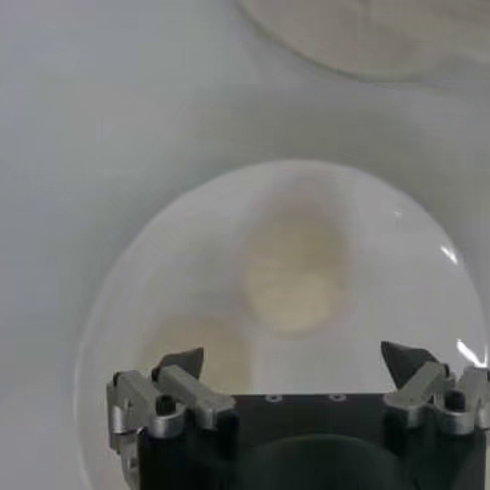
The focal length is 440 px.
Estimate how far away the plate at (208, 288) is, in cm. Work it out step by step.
True span ≈ 28.7 cm
Opposite edges: (78, 363), (447, 237)
Span in the image = √((447 − 78)² + (363 − 237)²) = 390 px
Distance = focal length × true span / span in the image = 440 × 28.7 / 390 = 32.4 cm
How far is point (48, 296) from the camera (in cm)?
28.8
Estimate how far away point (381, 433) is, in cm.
14.8
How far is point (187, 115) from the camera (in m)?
0.319
